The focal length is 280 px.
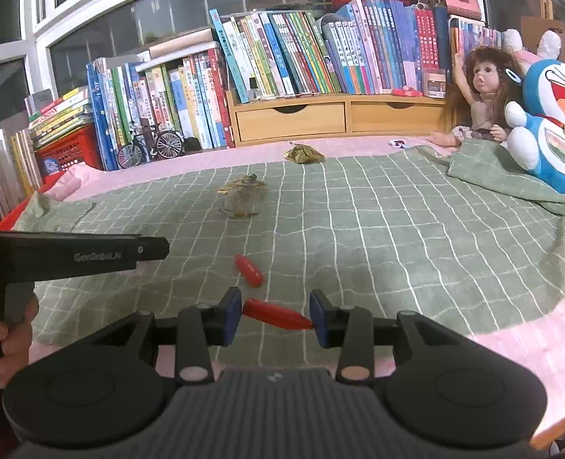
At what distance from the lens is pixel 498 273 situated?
7.50 inches

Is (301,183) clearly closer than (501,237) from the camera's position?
No

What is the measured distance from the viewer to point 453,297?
18.3 cm

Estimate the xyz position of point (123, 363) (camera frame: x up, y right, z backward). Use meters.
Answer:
(-0.033, -0.039, -0.054)

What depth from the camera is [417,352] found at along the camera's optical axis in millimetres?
61

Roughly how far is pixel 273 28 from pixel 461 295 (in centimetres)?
61.6

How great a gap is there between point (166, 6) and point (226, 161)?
0.647 meters

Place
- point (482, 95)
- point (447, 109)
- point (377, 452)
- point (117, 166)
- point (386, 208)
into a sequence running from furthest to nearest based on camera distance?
point (117, 166), point (447, 109), point (482, 95), point (386, 208), point (377, 452)

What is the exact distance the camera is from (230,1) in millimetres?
618

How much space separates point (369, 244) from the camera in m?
0.249

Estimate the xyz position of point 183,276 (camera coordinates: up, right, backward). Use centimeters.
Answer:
(-4.3, -9.0, -24.0)

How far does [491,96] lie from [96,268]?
1.945 ft

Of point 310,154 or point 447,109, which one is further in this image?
point 447,109

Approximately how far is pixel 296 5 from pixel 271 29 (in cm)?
8.5

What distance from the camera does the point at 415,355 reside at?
6.0 cm

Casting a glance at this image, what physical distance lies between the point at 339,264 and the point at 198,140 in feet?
1.729

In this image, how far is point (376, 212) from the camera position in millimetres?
293

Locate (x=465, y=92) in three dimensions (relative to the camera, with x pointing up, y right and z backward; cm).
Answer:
(27.1, 36.6, -41.2)

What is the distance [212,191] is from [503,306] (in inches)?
14.88

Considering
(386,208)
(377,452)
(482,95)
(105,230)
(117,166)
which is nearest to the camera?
(377,452)

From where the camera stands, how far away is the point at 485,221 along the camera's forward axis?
0.255m

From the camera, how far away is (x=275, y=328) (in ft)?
0.606

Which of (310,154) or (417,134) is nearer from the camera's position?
(310,154)
